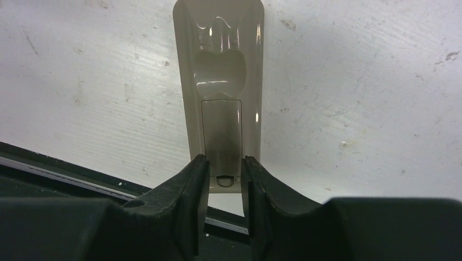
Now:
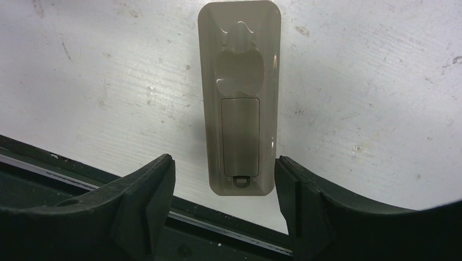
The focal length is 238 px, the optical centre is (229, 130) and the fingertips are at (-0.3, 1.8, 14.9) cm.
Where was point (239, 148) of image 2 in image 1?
[221, 149]
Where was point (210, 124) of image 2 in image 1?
[191, 123]
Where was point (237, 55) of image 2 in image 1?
[216, 55]
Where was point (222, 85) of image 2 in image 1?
[202, 87]
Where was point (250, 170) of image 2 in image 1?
[233, 170]
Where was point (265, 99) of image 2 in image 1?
[247, 101]
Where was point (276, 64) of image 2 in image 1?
[259, 64]
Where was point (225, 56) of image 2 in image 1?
[204, 56]
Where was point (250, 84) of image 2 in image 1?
[231, 85]
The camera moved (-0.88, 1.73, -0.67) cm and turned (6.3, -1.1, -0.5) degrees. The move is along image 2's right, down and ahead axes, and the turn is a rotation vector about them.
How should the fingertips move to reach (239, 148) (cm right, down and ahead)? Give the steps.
Match in image 1: (221, 149)
Lens distortion: small
Corrected for the turn = (221, 149) rotated by (-6.3, 1.1, 0.5) degrees = (225, 176)
Parallax in y = 176 - 148 = 28 px
Pixels from centre = 176 - 130 = 46 px
Depth = (focal length · move down - pixels from centre · move ahead) / parallax = (238 · 1.73 - 46 · (-0.67)) / 28 = (411.74 - (-30.82)) / 28 = 442.56 / 28 = 15.8 cm
Right of the camera = (x - centre x) · depth / focal length = (239 - 229) · 15.8 / 238 = 0.7 cm
Down from the camera = (y - centre y) · depth / focal length = (148 - 130) · 15.8 / 238 = 1.2 cm
From the fingertips = (right, down, depth) - fingertips = (0.7, 1.2, 15.8) - (-0.3, 1.8, 14.9) = (1.0, -0.6, 0.9) cm
Would closing now pinch that exact spot? maybe
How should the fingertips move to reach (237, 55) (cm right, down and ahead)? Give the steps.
Match in image 1: (216, 55)
Lens distortion: small
Corrected for the turn = (216, 55) rotated by (-6.3, 1.1, 0.5) degrees = (221, 83)
Parallax in y = 83 - 55 = 28 px
Pixels from centre = 83 - 130 = -47 px
Depth = (focal length · move down - pixels from centre · move ahead) / parallax = (238 · 1.73 - (-47) · (-0.67)) / 28 = (411.74 - 31.49) / 28 = 380.25 / 28 = 13.6 cm
Right of the camera = (x - centre x) · depth / focal length = (237 - 229) · 13.6 / 238 = 0.5 cm
Down from the camera = (y - centre y) · depth / focal length = (55 - 130) · 13.6 / 238 = -4.3 cm
From the fingertips = (right, down, depth) - fingertips = (0.5, -4.3, 13.6) - (-0.3, 1.8, 14.9) = (0.8, -6.1, -1.3) cm
Would closing now pinch that exact spot? no
